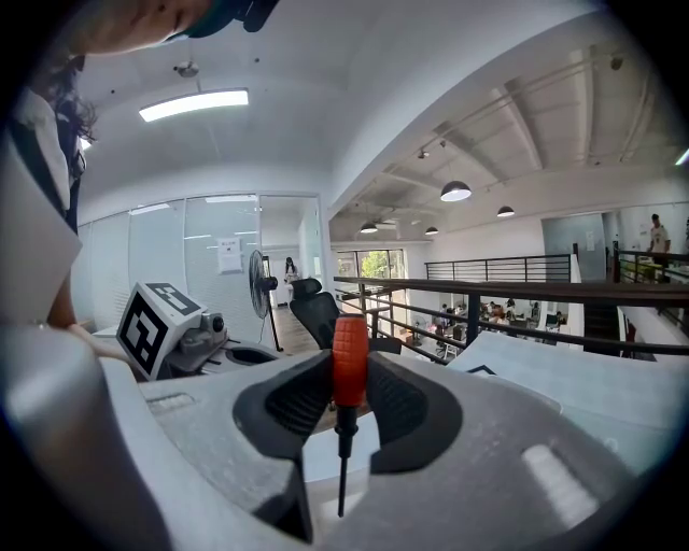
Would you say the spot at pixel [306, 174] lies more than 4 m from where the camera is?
no
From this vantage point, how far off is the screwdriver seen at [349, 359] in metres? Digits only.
0.10
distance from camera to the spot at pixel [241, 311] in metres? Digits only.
2.12
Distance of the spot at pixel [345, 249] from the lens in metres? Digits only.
5.82
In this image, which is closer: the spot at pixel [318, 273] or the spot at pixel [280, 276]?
spot at pixel [318, 273]
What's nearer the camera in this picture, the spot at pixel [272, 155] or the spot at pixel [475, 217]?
spot at pixel [272, 155]
